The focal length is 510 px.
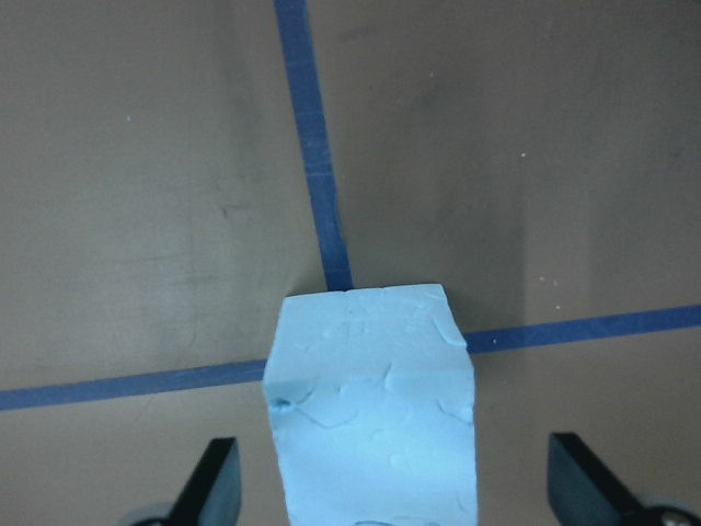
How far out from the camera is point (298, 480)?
154 millimetres

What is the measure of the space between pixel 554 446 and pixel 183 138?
15.1 cm

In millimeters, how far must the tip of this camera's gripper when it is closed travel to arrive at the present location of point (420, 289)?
58

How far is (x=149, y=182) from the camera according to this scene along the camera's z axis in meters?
0.180

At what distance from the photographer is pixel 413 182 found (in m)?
0.180

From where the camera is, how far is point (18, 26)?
0.531 ft

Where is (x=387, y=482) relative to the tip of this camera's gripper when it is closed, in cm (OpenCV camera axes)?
(-0.1, 0.9, -0.6)

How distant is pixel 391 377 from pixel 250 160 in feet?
0.293

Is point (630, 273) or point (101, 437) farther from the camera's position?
point (101, 437)

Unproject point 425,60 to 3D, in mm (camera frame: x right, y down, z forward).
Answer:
(24, -65, 165)

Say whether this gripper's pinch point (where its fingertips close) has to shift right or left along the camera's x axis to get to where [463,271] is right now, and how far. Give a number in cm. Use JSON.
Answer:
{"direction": "right", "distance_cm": 3.0}

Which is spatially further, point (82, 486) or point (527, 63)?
point (82, 486)

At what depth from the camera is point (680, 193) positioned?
0.180 metres

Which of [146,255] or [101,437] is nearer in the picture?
[146,255]

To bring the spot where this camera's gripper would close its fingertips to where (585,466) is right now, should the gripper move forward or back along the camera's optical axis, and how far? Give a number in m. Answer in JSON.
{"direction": "back", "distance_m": 0.037}

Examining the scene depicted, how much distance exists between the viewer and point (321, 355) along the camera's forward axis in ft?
0.507

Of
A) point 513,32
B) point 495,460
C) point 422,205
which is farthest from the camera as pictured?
point 495,460

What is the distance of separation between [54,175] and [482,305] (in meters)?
0.164

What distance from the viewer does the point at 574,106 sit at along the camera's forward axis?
17.0 centimetres

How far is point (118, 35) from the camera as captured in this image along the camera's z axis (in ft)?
0.533

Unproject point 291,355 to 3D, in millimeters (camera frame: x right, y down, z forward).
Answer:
(-19, 28, 156)

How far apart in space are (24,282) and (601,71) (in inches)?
8.69

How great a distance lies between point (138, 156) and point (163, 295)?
5.3 cm

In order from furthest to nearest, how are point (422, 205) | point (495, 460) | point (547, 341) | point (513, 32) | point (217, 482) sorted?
point (495, 460) → point (547, 341) → point (422, 205) → point (513, 32) → point (217, 482)

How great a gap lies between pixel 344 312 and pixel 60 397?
0.132m

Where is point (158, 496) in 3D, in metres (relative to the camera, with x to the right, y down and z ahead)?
(-0.090, 0.108, 0.236)

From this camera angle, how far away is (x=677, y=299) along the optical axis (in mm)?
196
